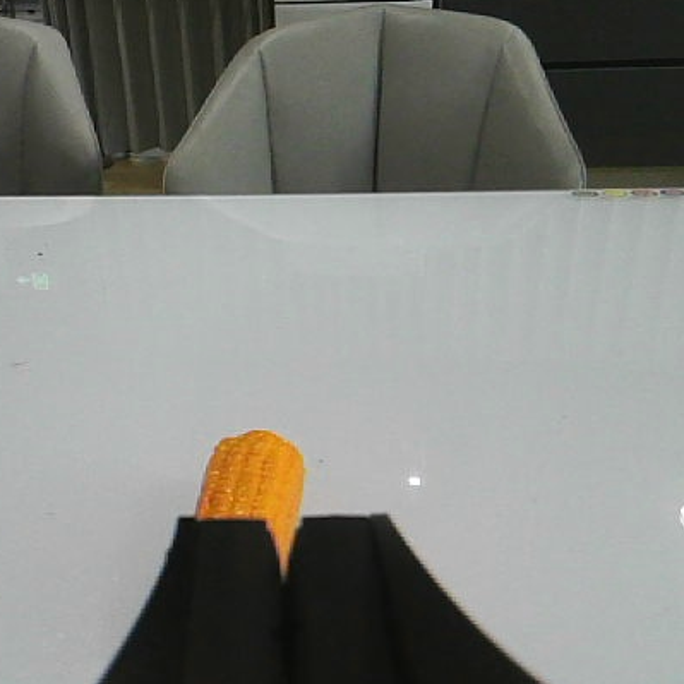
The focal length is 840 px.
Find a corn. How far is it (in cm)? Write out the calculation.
Position in the image: (252, 477)
Opposite edges: (202, 482), (300, 508)
Size in the image = √((300 - 202)² + (508 - 482)²) = 101 px
True size ≈ 4.4 cm
Distance = focal length · true size / size in the image = 840 · 4.4 / 101 = 36.6 cm
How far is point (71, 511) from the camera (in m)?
0.420
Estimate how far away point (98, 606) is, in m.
0.360
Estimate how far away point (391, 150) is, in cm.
103.1
